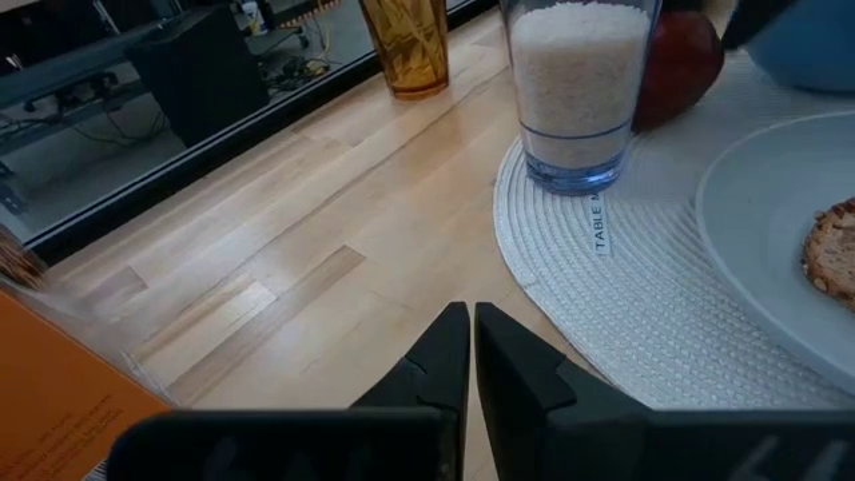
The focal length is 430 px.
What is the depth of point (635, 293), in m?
0.212
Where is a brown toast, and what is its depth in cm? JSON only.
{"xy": [830, 245], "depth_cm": 19.3}
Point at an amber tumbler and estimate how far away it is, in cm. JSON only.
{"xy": [408, 26], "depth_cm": 37.2}
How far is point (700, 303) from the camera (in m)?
0.201
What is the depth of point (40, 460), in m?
0.148
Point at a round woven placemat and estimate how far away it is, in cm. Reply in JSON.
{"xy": [636, 302], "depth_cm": 20.7}
